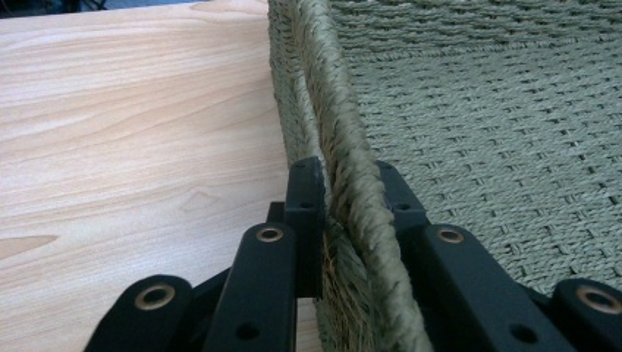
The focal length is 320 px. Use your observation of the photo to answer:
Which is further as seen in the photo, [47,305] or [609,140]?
[609,140]

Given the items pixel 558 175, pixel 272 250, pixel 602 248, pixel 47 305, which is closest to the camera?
pixel 272 250

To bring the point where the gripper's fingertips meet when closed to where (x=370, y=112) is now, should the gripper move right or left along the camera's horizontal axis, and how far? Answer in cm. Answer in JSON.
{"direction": "right", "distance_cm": 3.0}

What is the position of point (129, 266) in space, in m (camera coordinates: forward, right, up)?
(0.158, -0.090, -0.045)

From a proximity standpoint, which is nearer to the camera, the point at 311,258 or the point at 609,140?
the point at 311,258

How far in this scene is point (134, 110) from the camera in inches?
8.17

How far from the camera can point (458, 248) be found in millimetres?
69

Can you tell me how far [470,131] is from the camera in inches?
8.41

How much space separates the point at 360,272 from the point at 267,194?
11.6 centimetres

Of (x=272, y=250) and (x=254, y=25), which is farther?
(x=254, y=25)

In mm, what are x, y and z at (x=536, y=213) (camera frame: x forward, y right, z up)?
(185, 131, -22)

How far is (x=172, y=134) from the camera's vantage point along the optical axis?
0.199 metres

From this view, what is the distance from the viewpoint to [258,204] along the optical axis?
178 mm

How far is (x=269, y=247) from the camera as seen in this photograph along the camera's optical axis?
0.071 metres

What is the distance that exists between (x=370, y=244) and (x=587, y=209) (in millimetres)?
195

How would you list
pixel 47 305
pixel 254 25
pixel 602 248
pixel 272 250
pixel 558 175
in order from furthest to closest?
pixel 254 25 > pixel 558 175 > pixel 602 248 > pixel 47 305 > pixel 272 250

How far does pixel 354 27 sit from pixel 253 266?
19.7 centimetres

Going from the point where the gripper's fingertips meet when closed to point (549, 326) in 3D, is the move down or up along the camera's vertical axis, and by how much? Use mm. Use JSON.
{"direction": "down", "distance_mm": 16}

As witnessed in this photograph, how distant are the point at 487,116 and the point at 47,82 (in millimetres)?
304

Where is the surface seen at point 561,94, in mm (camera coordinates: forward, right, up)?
(235, 186, 61)

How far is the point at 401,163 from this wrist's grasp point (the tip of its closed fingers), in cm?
9.6

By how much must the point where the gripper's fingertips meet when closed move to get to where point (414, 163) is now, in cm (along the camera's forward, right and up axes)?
(8.4, 5.4, 1.5)

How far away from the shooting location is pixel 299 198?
0.286 ft

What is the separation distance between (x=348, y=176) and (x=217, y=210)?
116mm

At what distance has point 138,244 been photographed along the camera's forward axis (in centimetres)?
16.3

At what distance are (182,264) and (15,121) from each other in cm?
14.9

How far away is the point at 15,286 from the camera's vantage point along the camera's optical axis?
0.150 metres
